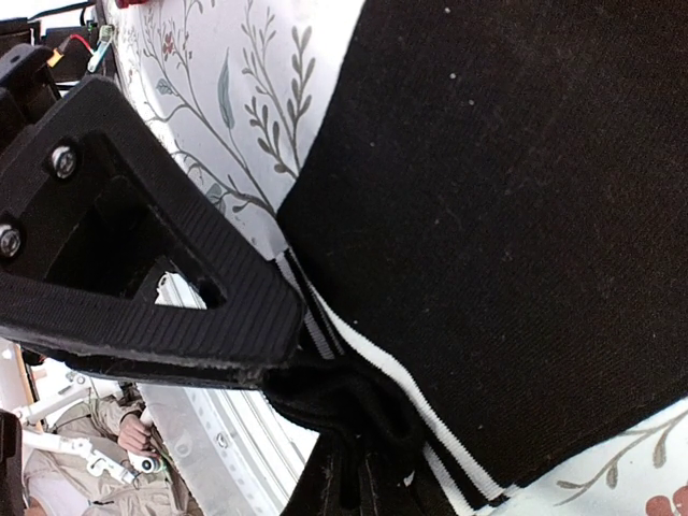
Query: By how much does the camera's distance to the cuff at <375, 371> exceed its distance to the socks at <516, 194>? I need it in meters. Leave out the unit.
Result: 0.03
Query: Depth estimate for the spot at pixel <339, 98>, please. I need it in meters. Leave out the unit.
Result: 0.08
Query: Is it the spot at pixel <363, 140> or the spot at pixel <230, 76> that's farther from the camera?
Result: spot at pixel <230, 76>
